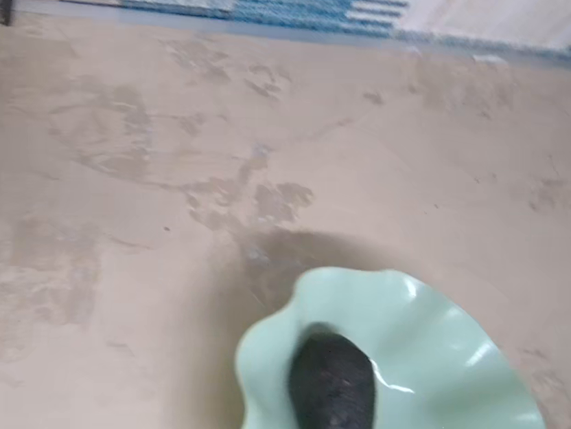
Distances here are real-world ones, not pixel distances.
the spot at (x=158, y=314) / the spot at (x=322, y=307) distance:
12 cm
the spot at (x=479, y=107) ↔ the spot at (x=208, y=227) distance:
38 cm
depth at the spot at (x=20, y=112):
37 cm
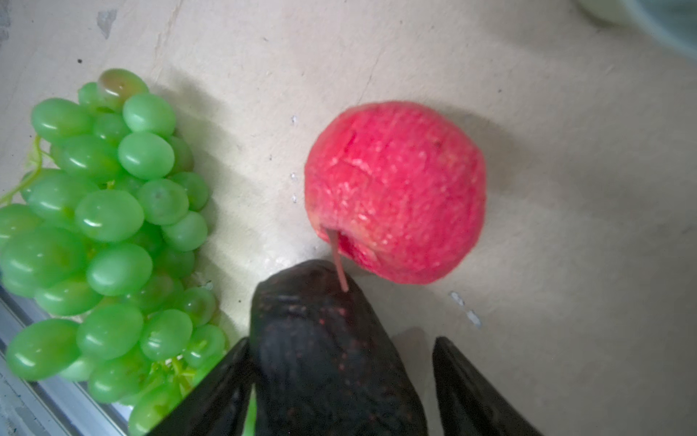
the spot at (x=185, y=352) / the spot at (x=561, y=275) distance:
16 cm
the spot at (x=634, y=325) ↔ the spot at (x=57, y=299) distance:
20 cm
depth at the spot at (x=57, y=299):
9 cm
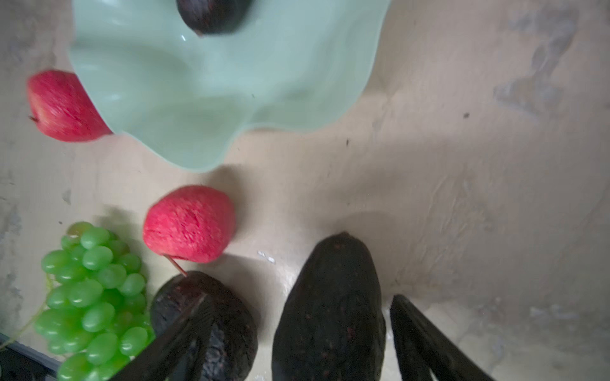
the spot at (x=429, y=196) / the spot at (x=51, y=168) distance:
40 cm
the spot at (x=324, y=50) ↔ the spot at (x=76, y=237) distance:
25 cm
depth at the spot at (x=323, y=300):
10 cm
